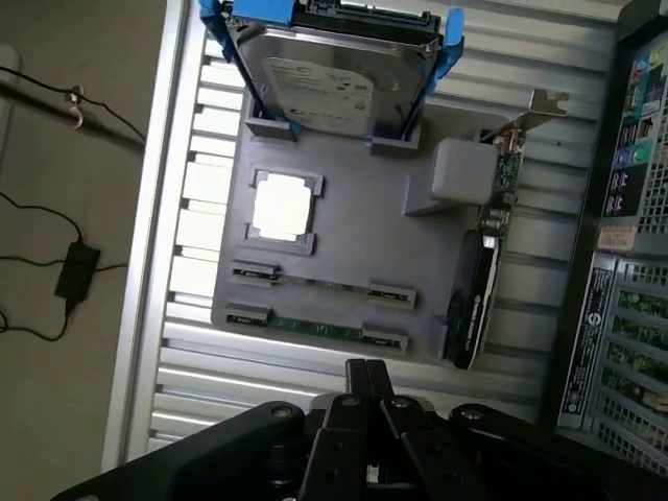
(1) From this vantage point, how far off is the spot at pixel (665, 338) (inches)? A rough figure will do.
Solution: Depth: 10 in.
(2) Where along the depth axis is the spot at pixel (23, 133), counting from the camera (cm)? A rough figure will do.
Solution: I'd say 120 cm.
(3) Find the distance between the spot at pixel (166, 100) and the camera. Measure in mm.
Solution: 339 mm from the camera.
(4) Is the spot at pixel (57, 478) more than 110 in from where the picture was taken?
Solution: no
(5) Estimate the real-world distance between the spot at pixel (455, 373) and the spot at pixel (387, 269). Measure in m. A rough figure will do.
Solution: Around 0.11 m, point to point.
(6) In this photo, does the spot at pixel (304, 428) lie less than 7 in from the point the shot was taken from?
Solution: yes
